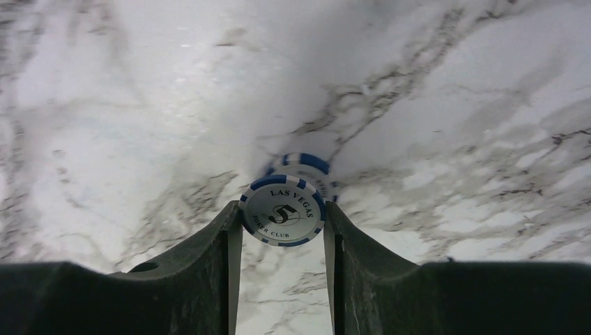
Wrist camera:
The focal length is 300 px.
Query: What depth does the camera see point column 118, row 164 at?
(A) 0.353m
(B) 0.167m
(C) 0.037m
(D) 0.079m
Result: B
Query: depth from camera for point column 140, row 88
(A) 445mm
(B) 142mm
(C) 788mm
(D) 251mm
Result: B
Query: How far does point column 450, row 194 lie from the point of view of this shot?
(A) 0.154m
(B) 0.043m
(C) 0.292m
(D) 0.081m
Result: A
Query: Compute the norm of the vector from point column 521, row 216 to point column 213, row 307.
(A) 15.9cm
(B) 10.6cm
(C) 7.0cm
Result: A
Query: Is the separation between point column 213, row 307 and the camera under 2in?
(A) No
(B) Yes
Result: A
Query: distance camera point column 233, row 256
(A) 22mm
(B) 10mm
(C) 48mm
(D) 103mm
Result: D
